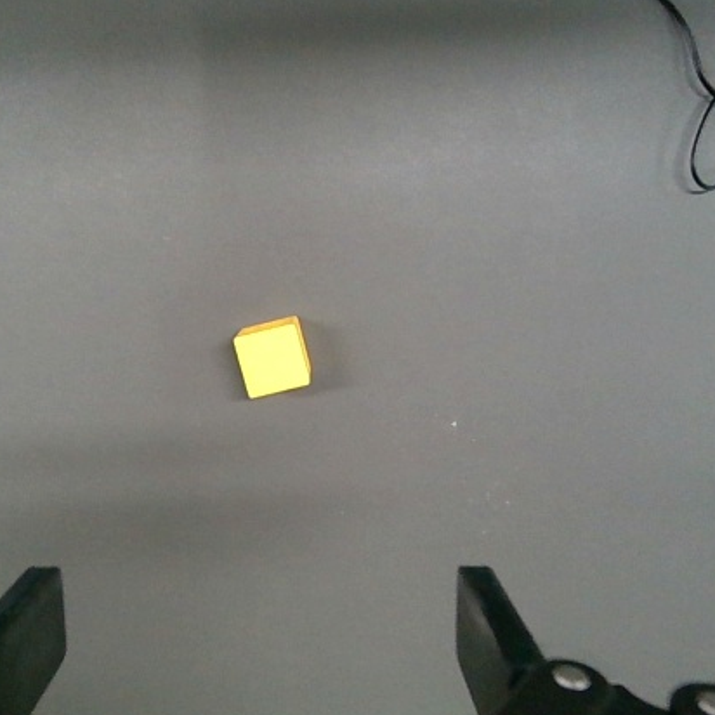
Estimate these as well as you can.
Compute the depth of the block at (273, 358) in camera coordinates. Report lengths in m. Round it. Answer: 0.52 metres.
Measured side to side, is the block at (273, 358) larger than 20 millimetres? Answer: Yes.
